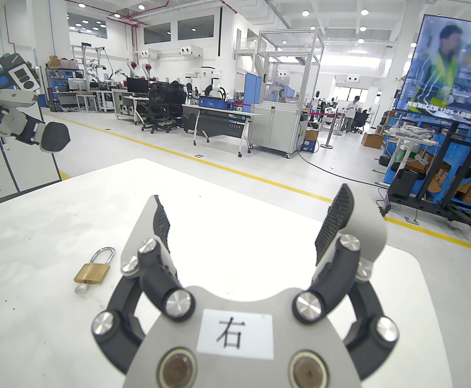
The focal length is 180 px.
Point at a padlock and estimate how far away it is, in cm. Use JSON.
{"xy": [92, 272], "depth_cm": 28.4}
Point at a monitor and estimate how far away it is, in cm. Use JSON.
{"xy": [136, 85], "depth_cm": 451.9}
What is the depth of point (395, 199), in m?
1.85
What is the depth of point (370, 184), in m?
2.55
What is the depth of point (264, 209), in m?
0.51
